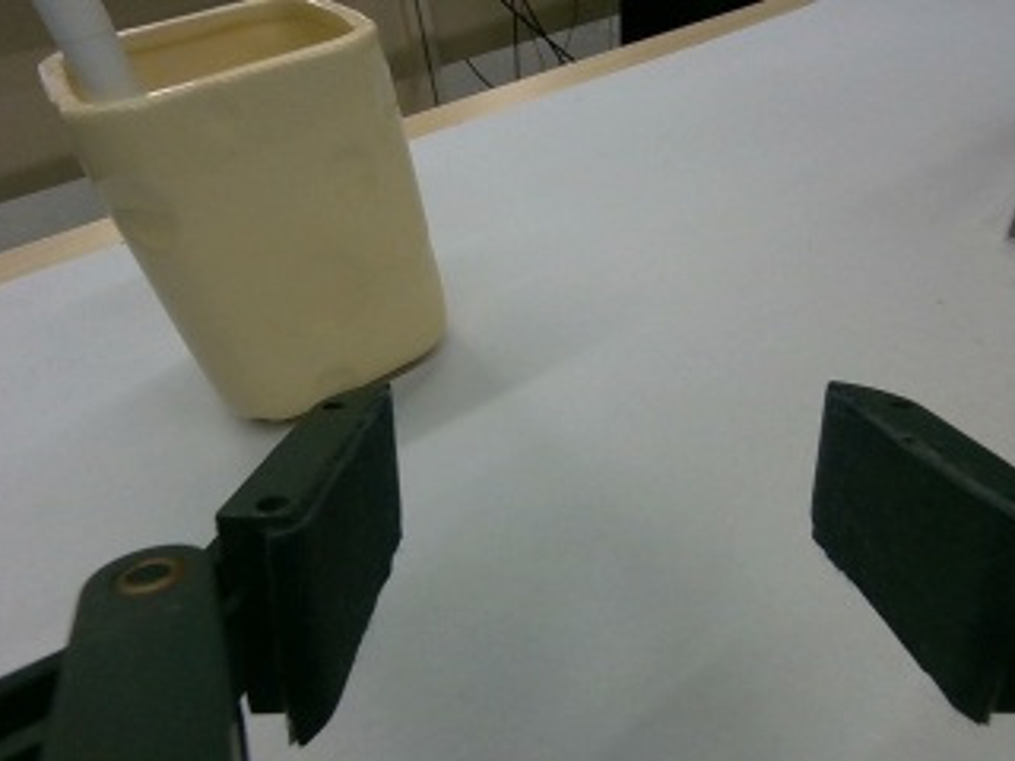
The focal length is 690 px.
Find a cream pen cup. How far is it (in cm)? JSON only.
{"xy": [245, 163], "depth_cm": 17.6}
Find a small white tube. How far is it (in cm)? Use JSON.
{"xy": [77, 33], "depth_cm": 15.1}
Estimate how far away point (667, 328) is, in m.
0.253
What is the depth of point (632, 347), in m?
0.248
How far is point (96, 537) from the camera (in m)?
0.206
